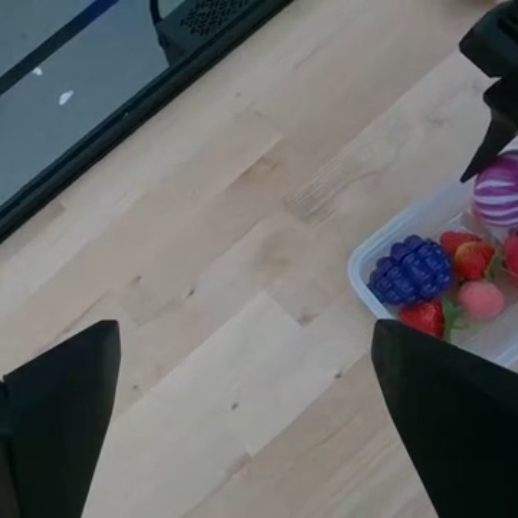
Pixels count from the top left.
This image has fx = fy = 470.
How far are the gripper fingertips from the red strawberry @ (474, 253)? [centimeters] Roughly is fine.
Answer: That's about 29 cm.
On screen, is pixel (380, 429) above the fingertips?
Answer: No.
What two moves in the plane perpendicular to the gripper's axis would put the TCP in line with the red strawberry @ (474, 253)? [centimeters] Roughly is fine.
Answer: You'd move 18 cm to the right and 5 cm down.
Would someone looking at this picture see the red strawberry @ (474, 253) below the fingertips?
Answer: No.
